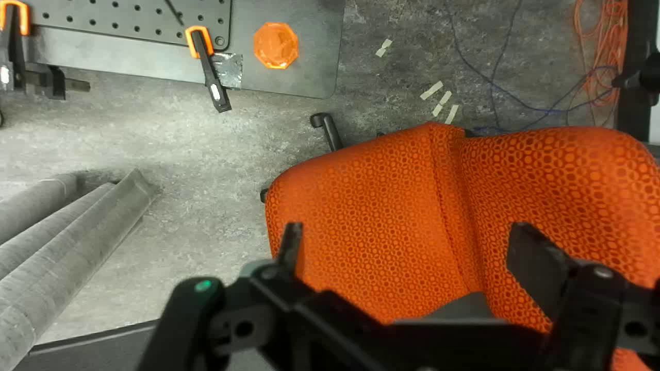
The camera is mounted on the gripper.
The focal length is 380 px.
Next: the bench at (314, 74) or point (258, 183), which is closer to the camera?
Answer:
the bench at (314, 74)
